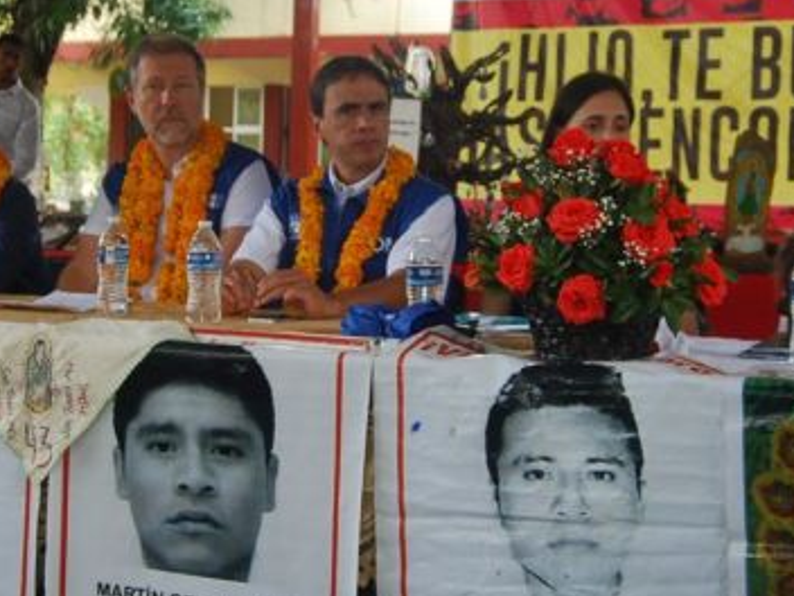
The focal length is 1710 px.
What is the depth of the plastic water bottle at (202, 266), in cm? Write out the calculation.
Opposite edges: (206, 223), (203, 323)
Physical size ≈ 26.6 cm
Apparent size = √((206 - 203)² + (323 - 223)²) = 100 px
Distance = focal length · physical size / apparent size = 1710 · 26.6 / 100 = 454.9 cm
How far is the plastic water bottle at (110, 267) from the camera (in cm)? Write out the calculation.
Opposite edges: (116, 221), (117, 313)
Physical size ≈ 26.7 cm
Apparent size = √((117 - 116)² + (313 - 221)²) = 92 px
Distance = focal length · physical size / apparent size = 1710 · 26.7 / 92 = 496.3 cm
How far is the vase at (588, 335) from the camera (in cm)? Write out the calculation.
Opposite edges: (529, 331), (658, 343)
Physical size ≈ 27.6 cm
Apparent size = √((658 - 529)² + (343 - 331)²) = 130 px
Distance = focal length · physical size / apparent size = 1710 · 27.6 / 130 = 363.0 cm
